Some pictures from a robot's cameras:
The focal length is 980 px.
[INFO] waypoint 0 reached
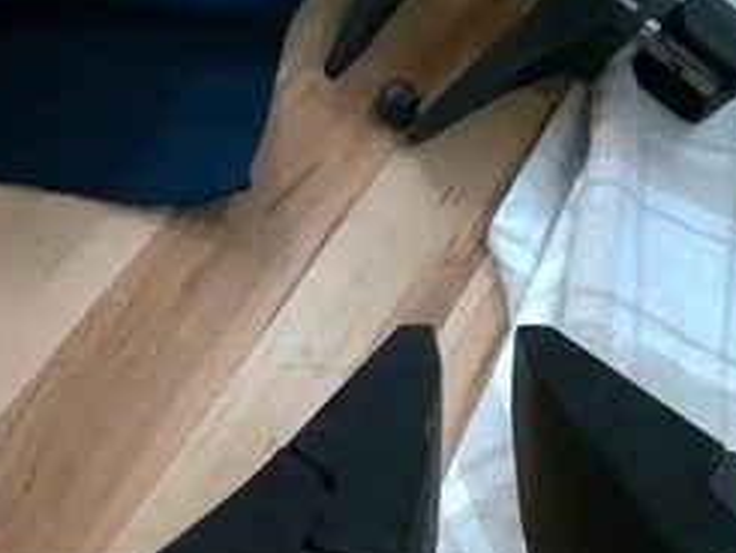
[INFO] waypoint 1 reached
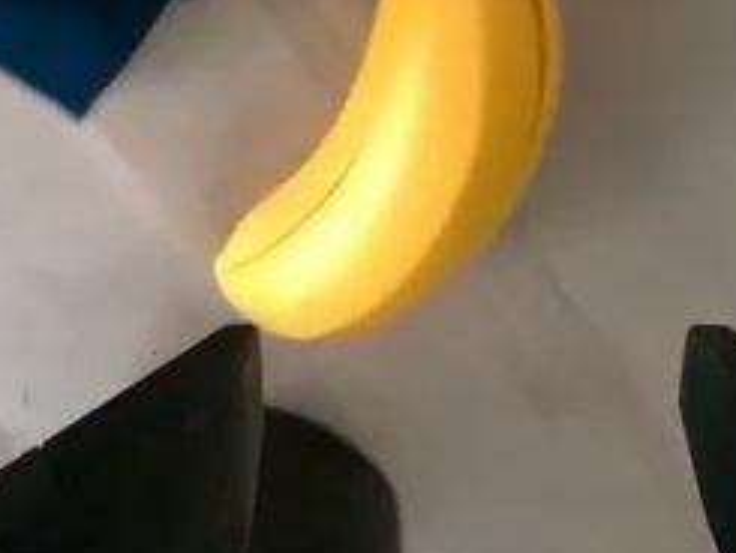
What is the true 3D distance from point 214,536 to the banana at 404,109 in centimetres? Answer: Around 9 centimeters, point to point.
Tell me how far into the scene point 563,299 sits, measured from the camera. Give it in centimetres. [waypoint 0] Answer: Depth: 29 centimeters.
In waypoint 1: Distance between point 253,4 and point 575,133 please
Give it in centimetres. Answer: It comes to 7 centimeters.
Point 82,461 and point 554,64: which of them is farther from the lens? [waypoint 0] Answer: My answer is point 554,64.
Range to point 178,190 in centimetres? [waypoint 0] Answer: It's about 30 centimeters away.
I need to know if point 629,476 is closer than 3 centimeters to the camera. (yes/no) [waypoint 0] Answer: No
